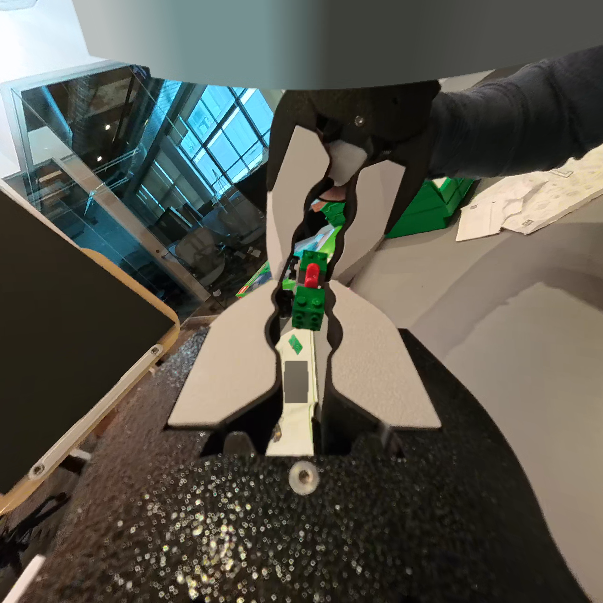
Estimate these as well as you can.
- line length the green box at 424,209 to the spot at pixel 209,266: 315 cm
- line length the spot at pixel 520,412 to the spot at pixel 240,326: 27 cm
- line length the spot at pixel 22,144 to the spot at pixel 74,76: 92 cm
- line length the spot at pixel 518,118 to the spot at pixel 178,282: 411 cm
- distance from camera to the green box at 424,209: 49 cm
